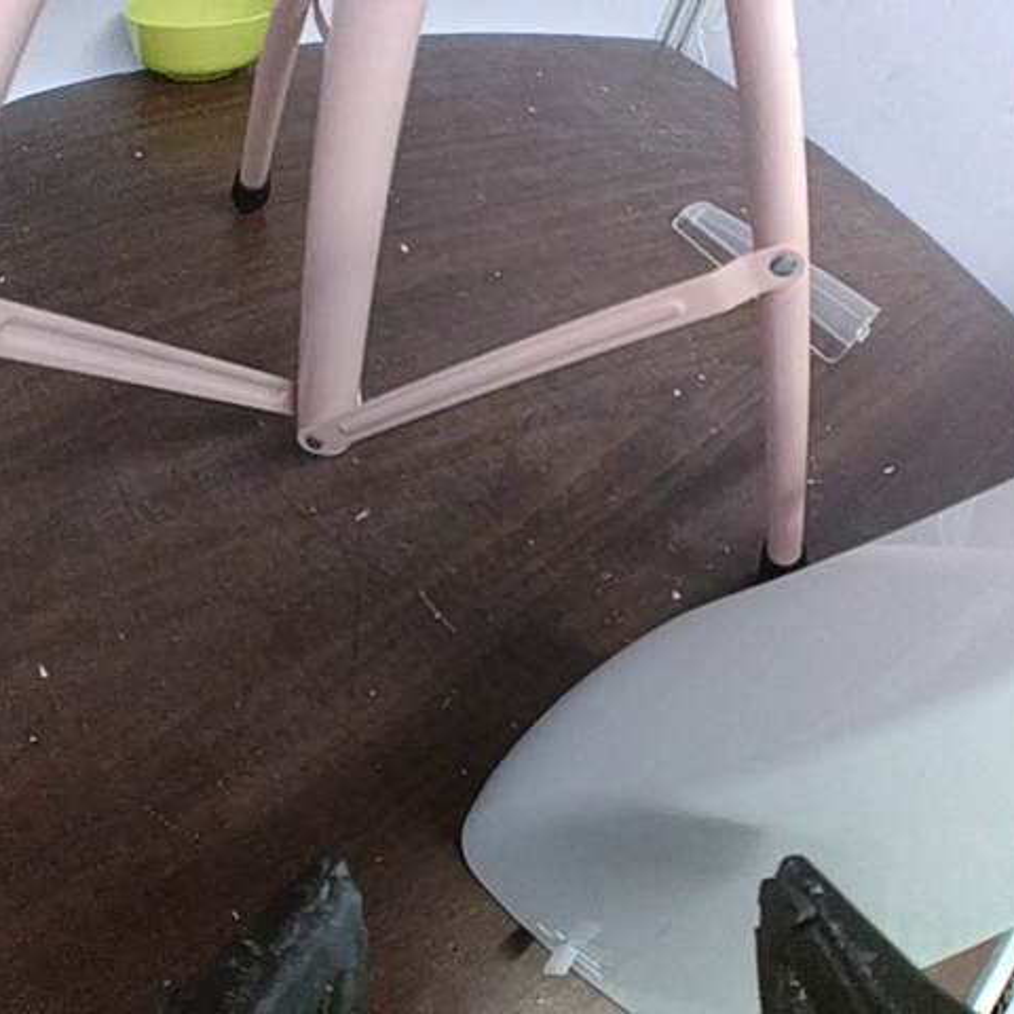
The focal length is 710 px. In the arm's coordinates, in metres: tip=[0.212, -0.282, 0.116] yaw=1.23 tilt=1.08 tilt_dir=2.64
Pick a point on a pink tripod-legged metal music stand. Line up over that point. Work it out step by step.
Pink tripod-legged metal music stand: at (341, 243)
Going straight down, the gripper lands at: (453, 935)
Gap right in the image ≈ -0.057 m
Gap up in the image ≈ 0.135 m
Image right, in the arm's axes = (cos(yaw), sin(yaw)) = (cos(1.23), sin(1.23)) = (0.334, 0.942)
Image up, in the arm's axes = (-sin(yaw), cos(yaw)) = (-0.942, 0.334)
Move = gap right × image right + gap up × image up = -0.057 × (0.334, 0.942) + 0.135 × (-0.942, 0.334) = (-0.146, -0.009) m
New position = tip + move = (0.212, -0.282) + (-0.146, -0.009) = (0.066, -0.291) m
Distance to move = √((-0.146)² + (-0.009)²) = 0.146 m
Lined up before the move (within 0.02 m)? 0.146 ≥ 0.02, so no
